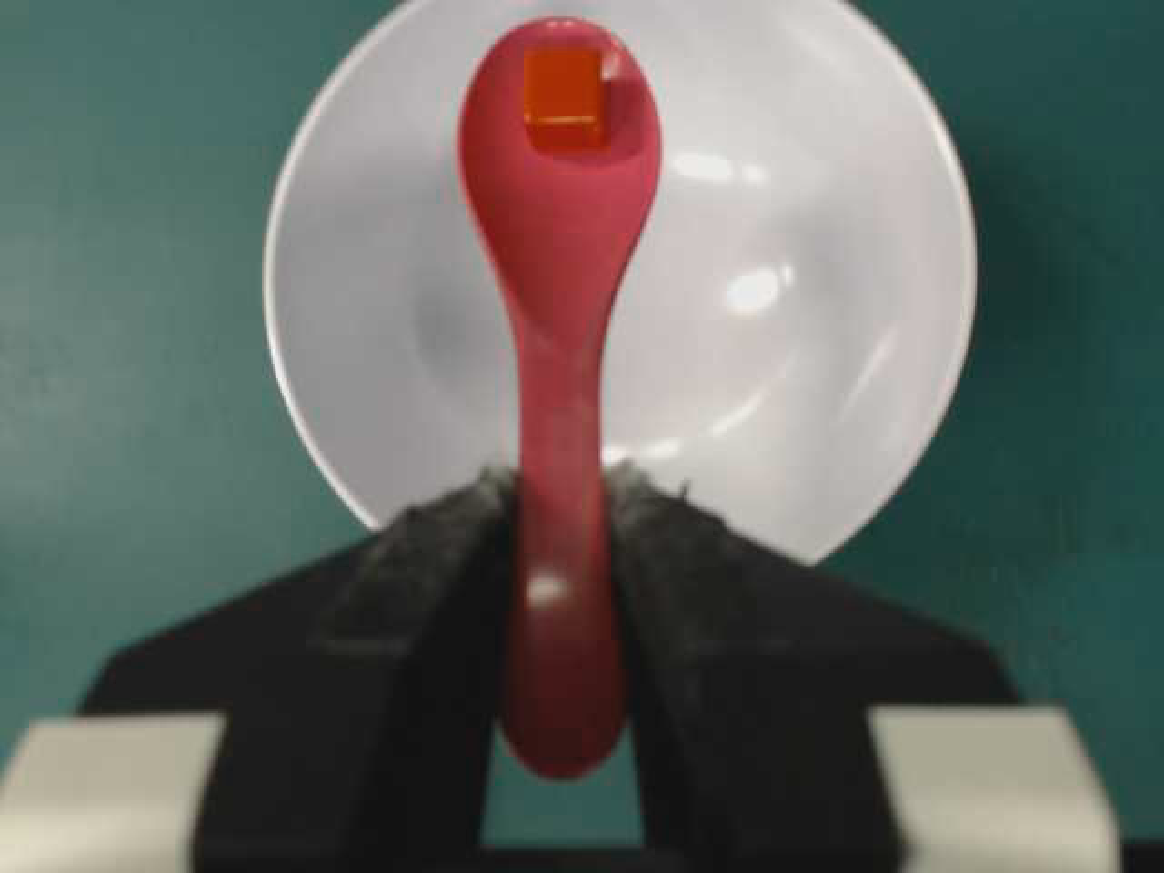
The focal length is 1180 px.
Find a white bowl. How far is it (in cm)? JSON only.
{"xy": [790, 328], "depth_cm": 29.7}
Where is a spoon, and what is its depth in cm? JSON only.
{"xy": [559, 204], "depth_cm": 16.8}
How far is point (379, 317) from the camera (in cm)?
28.6
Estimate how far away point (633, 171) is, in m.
0.168
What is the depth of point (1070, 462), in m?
0.302
